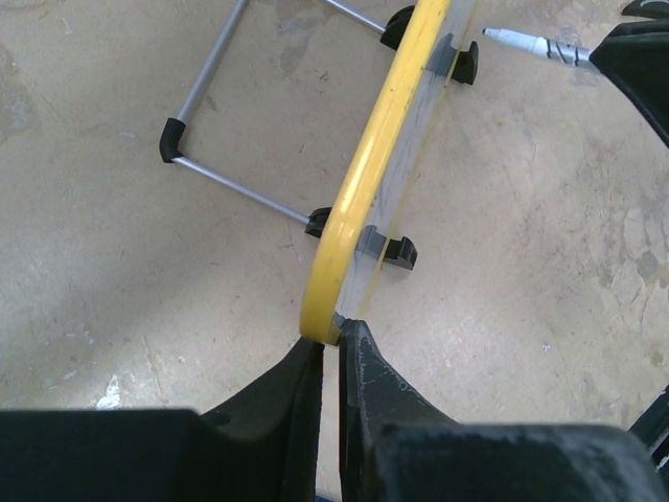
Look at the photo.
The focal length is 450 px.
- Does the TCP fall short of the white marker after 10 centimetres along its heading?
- yes
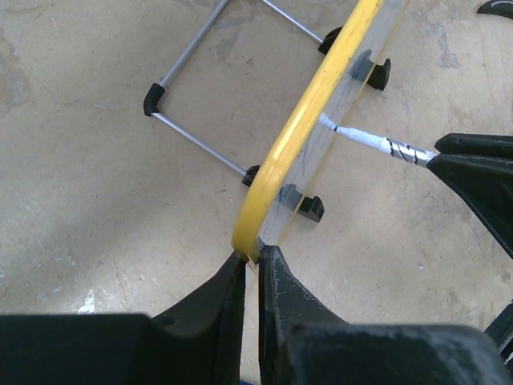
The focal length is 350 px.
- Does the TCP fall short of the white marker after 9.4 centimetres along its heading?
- no
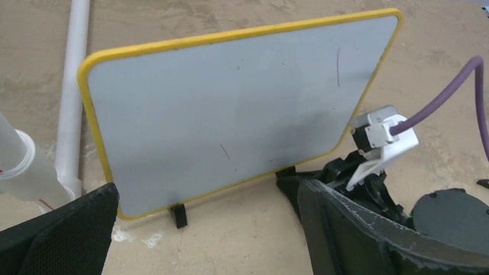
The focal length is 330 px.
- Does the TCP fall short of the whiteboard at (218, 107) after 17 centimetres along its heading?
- no
